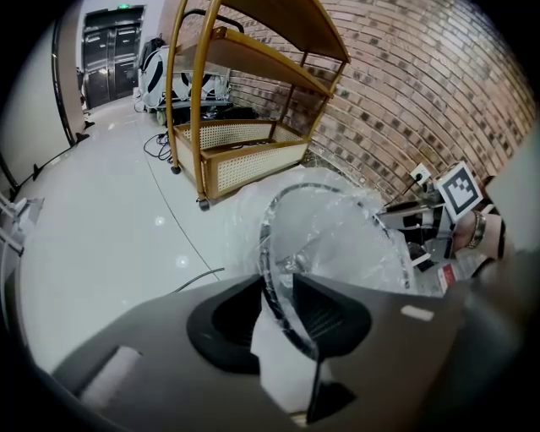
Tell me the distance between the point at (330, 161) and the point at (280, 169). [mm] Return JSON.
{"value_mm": 325}
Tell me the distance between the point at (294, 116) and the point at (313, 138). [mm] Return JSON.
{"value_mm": 191}
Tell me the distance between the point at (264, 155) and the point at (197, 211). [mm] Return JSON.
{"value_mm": 306}
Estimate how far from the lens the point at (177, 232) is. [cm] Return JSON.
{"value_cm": 33.4}
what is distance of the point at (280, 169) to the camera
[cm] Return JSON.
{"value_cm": 65.9}
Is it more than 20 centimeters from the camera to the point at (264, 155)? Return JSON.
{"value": true}
